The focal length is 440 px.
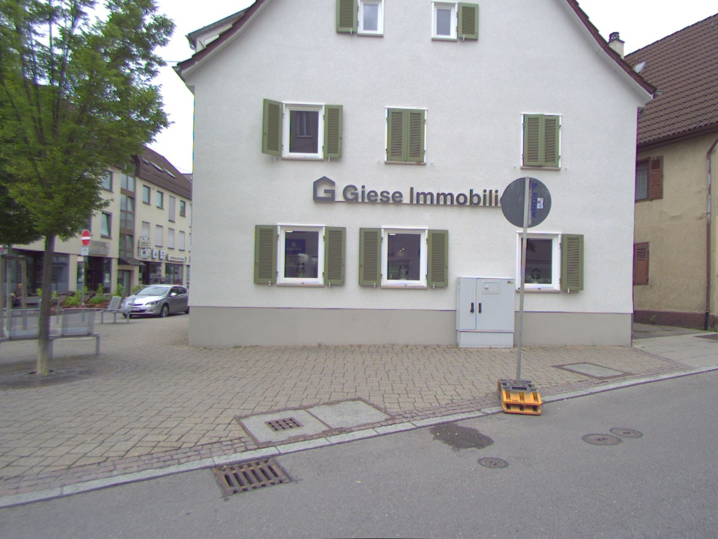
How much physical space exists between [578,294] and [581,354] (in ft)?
5.82

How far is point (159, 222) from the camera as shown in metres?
39.5

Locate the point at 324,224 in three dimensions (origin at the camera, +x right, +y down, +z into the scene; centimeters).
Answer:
(-71, -89, 931)

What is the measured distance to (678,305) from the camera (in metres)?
13.4

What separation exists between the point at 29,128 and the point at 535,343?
31.7 ft

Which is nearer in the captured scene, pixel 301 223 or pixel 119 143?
pixel 119 143

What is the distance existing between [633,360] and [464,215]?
4.16 metres

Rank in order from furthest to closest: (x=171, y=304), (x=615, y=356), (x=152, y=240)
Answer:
(x=152, y=240), (x=171, y=304), (x=615, y=356)

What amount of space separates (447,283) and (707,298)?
8915mm

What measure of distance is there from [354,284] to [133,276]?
31.5 m

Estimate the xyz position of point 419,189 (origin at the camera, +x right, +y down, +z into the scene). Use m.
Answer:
(1.29, -1.63, 9.36)

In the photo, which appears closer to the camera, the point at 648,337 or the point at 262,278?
the point at 262,278

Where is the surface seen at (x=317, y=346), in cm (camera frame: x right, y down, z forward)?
(-82, 149, 902)

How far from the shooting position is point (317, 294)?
9379mm

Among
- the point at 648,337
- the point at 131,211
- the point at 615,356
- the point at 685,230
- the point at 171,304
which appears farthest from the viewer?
the point at 131,211

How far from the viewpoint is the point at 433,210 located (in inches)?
370

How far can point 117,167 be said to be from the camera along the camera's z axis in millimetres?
7534

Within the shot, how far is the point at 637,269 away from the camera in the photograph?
1458 centimetres

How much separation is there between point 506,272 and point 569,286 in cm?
139

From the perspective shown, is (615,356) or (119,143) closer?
(119,143)

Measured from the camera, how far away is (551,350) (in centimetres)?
848

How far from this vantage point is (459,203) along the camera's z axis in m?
9.40

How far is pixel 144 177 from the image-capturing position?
121 feet
